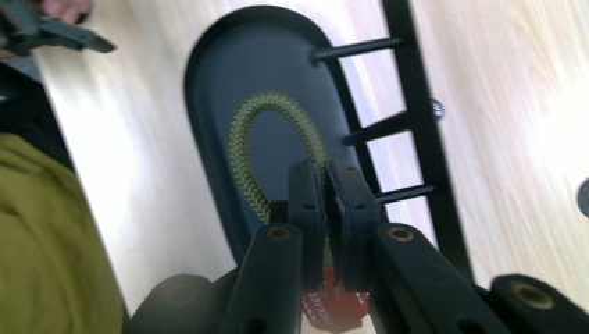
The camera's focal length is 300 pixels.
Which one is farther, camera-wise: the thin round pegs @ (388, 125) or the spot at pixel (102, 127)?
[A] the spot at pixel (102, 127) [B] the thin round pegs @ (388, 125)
A
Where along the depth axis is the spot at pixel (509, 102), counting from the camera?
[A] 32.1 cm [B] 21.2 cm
A
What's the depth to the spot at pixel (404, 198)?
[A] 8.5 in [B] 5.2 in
B
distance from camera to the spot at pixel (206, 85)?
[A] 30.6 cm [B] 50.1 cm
A
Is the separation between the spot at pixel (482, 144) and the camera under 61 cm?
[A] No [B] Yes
B
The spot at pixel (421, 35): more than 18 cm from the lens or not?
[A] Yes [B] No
A
